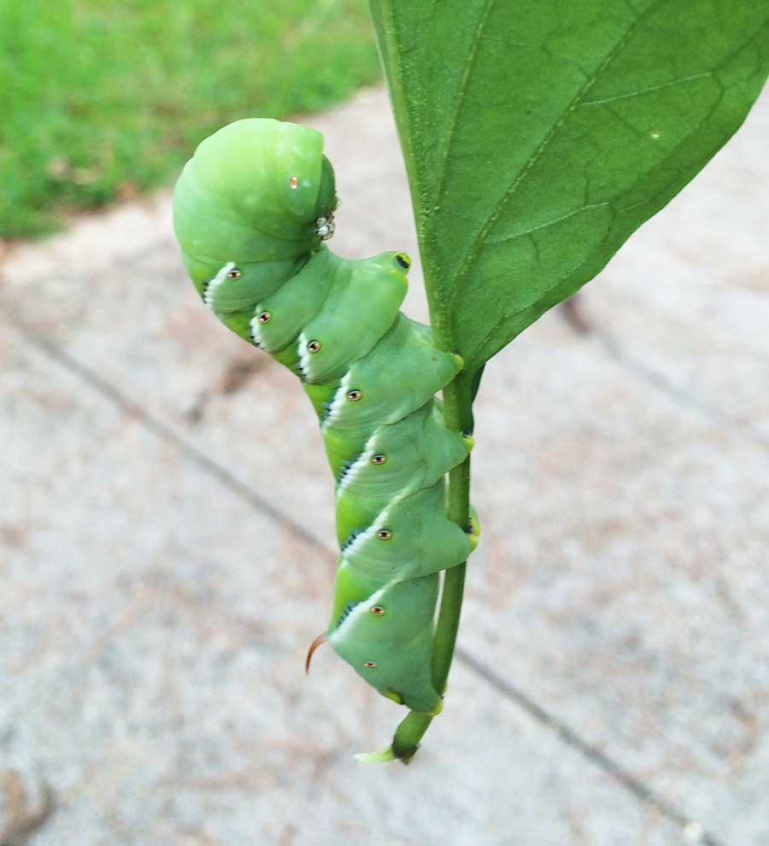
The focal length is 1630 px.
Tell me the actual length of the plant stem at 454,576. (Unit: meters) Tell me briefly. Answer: Looks like 0.040 m.
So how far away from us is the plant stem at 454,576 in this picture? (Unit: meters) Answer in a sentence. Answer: The depth is 0.167 m.
